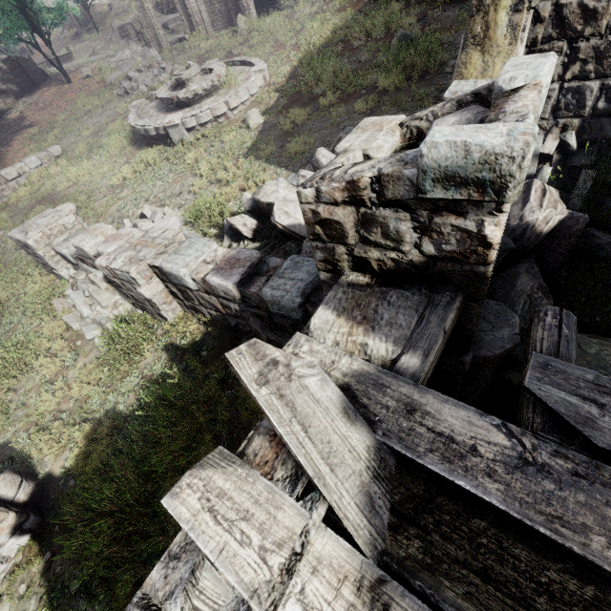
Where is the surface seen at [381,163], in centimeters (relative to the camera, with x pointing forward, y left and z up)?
(179, -45, 83)

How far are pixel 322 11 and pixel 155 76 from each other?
9973mm

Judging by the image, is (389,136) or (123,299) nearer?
(389,136)

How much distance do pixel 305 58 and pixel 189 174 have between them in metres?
6.97

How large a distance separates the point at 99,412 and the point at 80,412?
1.41 feet

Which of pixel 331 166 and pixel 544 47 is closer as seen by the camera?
pixel 331 166

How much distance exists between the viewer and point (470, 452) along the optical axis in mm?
1343

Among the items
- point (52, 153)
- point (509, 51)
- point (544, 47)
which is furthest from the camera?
point (52, 153)

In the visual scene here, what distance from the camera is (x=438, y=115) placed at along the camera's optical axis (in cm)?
235

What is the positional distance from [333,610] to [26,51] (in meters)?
87.6

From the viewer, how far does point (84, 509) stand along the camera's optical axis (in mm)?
4711

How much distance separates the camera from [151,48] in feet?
71.8

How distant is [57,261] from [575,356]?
10.6 m

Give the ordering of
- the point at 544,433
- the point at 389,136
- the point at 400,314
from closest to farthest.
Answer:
the point at 544,433
the point at 400,314
the point at 389,136

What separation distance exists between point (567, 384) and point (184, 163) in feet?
39.8

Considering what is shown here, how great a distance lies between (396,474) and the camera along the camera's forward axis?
1385 mm

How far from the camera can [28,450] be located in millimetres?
5898

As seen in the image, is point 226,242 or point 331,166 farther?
point 226,242

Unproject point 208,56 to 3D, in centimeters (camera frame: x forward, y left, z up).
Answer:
(1761, 559, 1434)

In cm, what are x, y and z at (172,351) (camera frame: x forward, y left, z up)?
(607, 265, -92)

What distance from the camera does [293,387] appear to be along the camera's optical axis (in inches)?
61.5

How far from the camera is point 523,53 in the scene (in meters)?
4.35

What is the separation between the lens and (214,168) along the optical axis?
31.6ft
